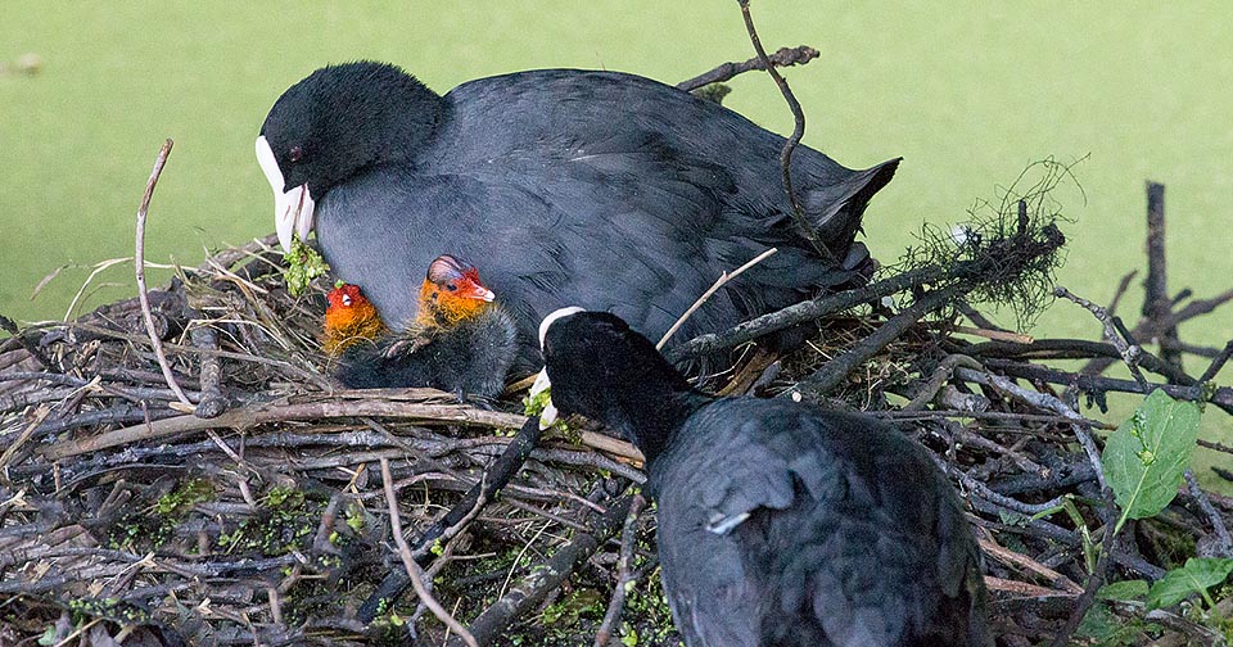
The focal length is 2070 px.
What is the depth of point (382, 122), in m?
1.126
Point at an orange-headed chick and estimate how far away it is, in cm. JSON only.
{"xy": [441, 340], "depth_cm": 106.9}
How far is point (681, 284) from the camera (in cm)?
105.9
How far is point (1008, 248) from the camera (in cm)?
110.4
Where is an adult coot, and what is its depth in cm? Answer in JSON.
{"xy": [555, 195], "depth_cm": 106.9}
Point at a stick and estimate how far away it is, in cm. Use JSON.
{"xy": [285, 414], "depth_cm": 100.7}
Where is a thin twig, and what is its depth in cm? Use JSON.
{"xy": [140, 272], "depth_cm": 98.8}
